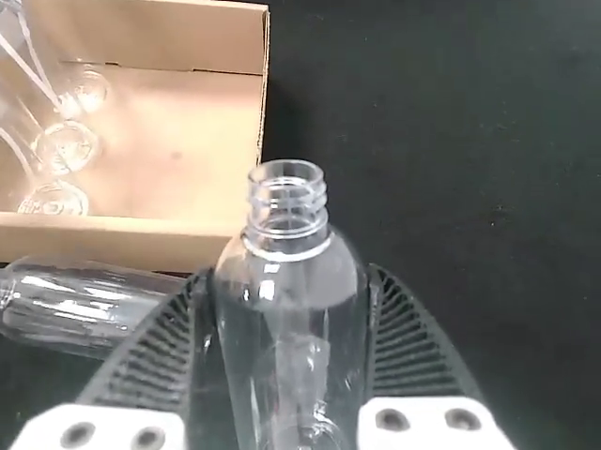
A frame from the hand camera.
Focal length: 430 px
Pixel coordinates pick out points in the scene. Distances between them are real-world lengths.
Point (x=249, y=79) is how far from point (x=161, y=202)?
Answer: ~10.4 cm.
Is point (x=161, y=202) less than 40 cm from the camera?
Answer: Yes.
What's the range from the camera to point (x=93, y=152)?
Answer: ~25.4 cm.
